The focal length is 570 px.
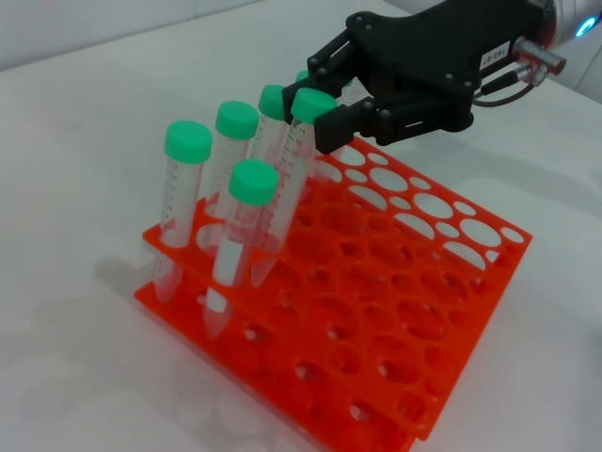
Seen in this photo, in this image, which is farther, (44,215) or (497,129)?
(497,129)

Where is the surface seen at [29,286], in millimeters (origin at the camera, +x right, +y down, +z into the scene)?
(-142, 31, 310)

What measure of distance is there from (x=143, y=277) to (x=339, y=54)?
16.8 centimetres

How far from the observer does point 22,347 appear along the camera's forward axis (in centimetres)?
28.2

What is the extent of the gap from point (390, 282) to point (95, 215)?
0.19 metres

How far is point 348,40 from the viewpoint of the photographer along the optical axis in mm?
301

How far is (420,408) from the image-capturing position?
0.825 feet

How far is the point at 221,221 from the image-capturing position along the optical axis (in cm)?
31.1

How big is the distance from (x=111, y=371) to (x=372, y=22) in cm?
21.9

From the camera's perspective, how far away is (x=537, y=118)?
703 millimetres

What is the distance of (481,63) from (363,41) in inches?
2.31

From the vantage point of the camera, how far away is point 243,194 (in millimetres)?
240

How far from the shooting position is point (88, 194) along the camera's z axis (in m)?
0.38

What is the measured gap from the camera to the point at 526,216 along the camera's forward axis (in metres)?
0.52

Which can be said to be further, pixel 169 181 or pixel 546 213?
pixel 546 213

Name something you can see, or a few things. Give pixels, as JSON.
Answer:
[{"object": "clear smooth plastic test tube", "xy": [290, 175]}]

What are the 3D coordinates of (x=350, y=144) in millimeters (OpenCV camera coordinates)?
(42, -63, 431)

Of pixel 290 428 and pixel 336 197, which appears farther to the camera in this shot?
pixel 336 197
